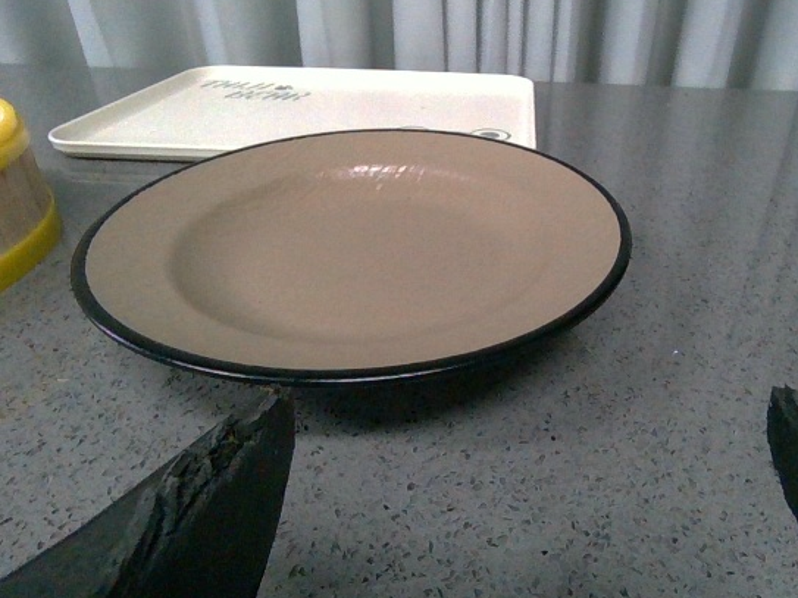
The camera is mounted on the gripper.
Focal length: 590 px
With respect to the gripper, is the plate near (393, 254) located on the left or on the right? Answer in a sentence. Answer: Compared with the jaws, the plate near (393, 254) is off to the left.
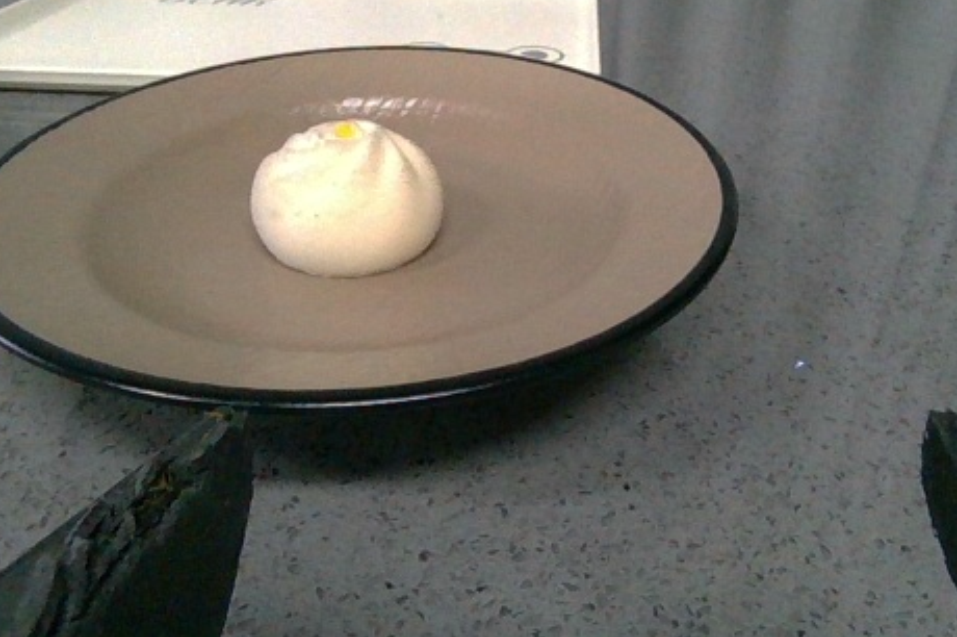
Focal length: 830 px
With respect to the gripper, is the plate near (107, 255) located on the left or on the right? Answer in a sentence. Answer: Compared with the jaws, the plate near (107, 255) is off to the left.
